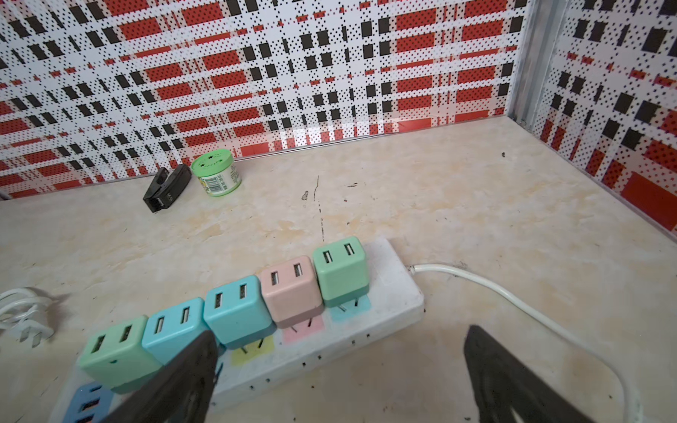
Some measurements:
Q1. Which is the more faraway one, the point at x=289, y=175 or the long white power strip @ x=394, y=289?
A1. point at x=289, y=175

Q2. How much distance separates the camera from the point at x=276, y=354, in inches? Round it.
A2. 8

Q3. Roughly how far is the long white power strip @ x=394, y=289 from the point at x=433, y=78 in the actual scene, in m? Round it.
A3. 0.43

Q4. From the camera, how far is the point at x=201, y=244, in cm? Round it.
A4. 36

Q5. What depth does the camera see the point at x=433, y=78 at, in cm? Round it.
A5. 48

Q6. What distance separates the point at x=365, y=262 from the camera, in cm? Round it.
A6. 20

